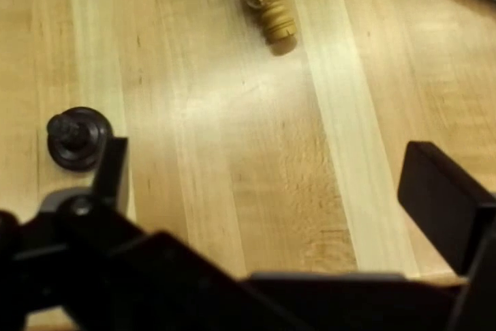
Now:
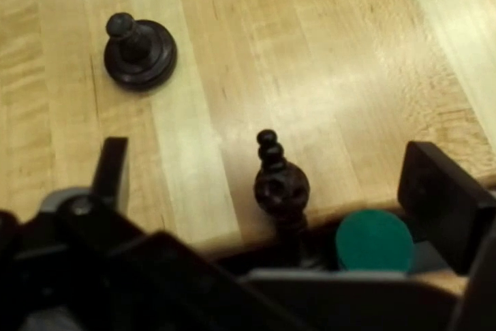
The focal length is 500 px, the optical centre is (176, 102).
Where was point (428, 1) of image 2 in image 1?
[330, 126]
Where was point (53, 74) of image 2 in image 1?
[2, 142]
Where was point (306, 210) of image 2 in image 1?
hidden
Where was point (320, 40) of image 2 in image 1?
[236, 148]
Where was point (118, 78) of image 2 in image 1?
[58, 159]
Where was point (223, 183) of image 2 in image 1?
hidden
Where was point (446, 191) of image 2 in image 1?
on the gripper
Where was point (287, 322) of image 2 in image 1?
on the gripper
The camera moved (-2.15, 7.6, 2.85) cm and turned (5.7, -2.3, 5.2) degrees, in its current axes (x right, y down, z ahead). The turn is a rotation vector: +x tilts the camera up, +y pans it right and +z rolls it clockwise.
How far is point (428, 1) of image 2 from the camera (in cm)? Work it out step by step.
In image 1: (330, 126)
Lens distortion: small
Corrected for the turn = (330, 126) rotated by (-5.7, 2.3, -5.2) degrees = (358, 161)
Shift in y = 161 - 1 = 160 px
Pixels from centre = 161 - 102 = 59 px
Depth = (focal length × move down - pixels from centre × move ahead) / shift = (500 × 7.6 - 59 × 2.85) / 160 = (3800 - 168.15) / 160 = 3631.85 / 160 = 22.7 cm
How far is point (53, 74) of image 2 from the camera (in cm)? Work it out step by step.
In image 1: (2, 142)
Lens distortion: small
Corrected for the turn = (2, 142) rotated by (-5.7, 2.3, -5.2) degrees = (28, 207)
Shift in y = 207 - 74 = 133 px
Pixels from centre = 207 - 102 = 105 px
Depth = (focal length × move down - pixels from centre × move ahead) / shift = (500 × 7.6 - 105 × 2.85) / 133 = (3800 - 299.25) / 133 = 3500.75 / 133 = 26.3 cm
